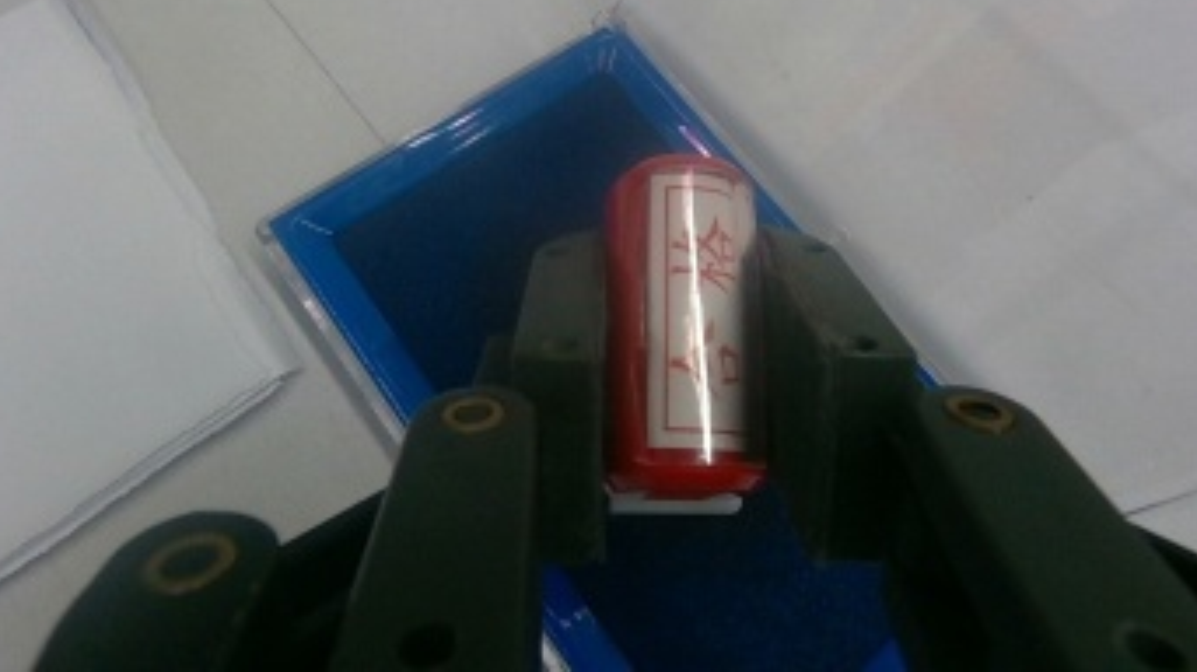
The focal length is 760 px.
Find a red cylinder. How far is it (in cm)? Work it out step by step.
Pixel: (680, 215)
Endpoints: (679, 155), (686, 498)
Apparent size = √((686 - 679)² + (498 - 155)²) = 343 px
Physical size ≈ 4.2 cm
Distance from the camera = focal length × physical size / apparent size = 760 × 4.2 / 343 = 9.3 cm
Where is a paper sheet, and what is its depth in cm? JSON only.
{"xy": [78, 348], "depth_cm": 14.1}
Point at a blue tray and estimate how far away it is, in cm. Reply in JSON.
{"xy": [404, 246], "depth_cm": 14.1}
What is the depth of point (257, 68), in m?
0.169
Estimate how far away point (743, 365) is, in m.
0.091
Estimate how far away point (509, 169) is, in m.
0.149
